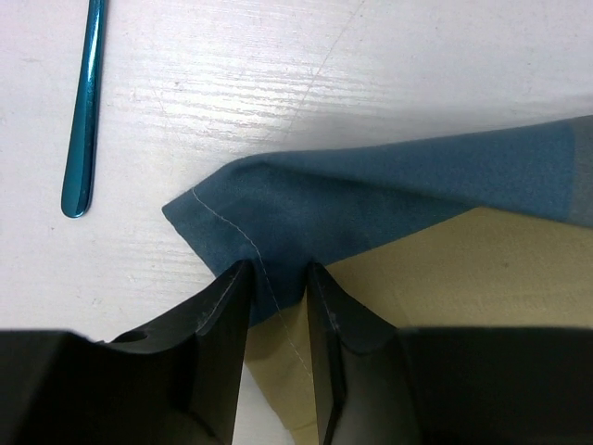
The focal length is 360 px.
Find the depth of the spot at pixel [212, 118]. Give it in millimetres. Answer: 139 mm from the camera.
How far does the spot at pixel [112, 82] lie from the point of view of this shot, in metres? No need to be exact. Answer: Estimated at 0.14 m.
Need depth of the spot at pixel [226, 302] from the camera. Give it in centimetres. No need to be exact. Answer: It's roughly 10 cm from the lens.
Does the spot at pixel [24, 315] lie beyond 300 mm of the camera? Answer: no
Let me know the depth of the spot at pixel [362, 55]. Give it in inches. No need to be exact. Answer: The spot at pixel [362, 55] sits about 5 in away.
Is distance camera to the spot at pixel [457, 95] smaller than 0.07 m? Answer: no
